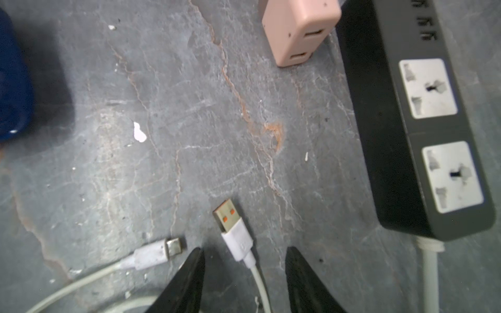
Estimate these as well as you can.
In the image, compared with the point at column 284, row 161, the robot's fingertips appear lower.
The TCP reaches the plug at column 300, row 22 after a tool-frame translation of 1.1 inches right, 4.1 inches up and 1.8 inches forward.
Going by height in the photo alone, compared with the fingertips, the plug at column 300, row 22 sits higher.
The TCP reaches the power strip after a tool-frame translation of 3.9 inches right, 1.3 inches up and 0.7 inches forward.
